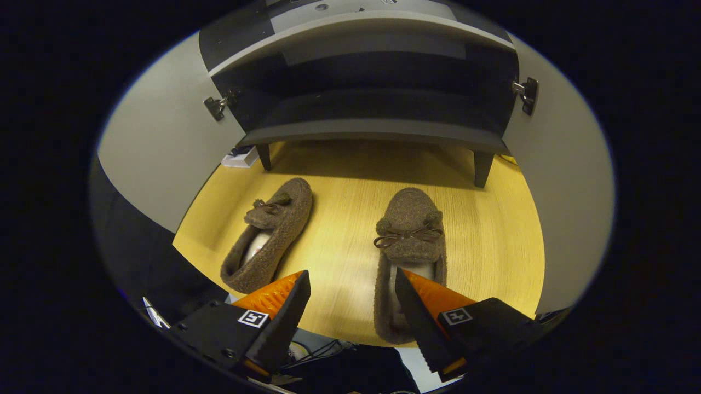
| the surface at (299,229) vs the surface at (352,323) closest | surface at (352,323) |
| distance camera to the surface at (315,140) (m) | 0.42 |
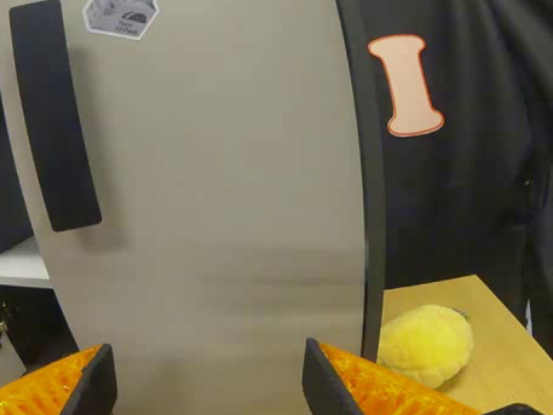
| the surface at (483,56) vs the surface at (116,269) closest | surface at (116,269) |
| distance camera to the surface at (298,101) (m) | 0.27 |
